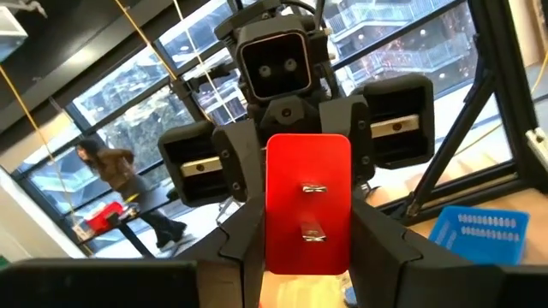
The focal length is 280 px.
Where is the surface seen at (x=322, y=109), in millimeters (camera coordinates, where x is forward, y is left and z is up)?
(173, -29, 30)

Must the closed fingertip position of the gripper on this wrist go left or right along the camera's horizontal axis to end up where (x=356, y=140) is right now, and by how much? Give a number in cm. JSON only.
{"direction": "right", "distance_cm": 4.0}

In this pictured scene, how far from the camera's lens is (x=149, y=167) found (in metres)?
3.779

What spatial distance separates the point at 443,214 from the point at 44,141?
4.607m

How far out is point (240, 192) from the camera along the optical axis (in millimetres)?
186

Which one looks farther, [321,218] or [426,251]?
[321,218]

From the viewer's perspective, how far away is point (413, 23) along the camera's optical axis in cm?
291.6

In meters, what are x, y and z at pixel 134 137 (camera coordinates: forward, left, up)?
(3.628, 1.864, 0.258)

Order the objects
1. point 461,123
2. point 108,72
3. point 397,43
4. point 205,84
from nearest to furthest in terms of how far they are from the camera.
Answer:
point 461,123 → point 205,84 → point 397,43 → point 108,72

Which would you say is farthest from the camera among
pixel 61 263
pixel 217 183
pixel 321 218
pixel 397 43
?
pixel 397 43

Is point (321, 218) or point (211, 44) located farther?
point (211, 44)

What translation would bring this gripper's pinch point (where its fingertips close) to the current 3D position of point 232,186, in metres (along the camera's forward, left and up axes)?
(0.077, 0.040, -0.001)

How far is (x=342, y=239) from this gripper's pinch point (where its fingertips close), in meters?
0.025

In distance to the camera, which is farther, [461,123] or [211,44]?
[211,44]

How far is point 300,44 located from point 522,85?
0.434m

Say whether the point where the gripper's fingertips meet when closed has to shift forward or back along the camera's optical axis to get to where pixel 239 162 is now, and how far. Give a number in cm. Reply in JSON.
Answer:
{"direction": "forward", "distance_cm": 6.5}

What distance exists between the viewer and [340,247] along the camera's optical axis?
89mm

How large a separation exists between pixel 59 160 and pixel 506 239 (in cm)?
481.5

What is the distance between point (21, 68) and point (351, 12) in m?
3.763

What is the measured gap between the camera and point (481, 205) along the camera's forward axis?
51.5 cm

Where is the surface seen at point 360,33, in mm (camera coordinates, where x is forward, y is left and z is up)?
(3023, -925, 1351)

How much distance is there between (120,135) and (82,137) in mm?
527

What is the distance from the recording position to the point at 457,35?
2.904 m

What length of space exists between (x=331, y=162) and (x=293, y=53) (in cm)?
12.0

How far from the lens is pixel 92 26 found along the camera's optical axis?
115.88 inches

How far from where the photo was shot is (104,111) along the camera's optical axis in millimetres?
3502

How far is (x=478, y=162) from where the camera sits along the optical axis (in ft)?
1.981
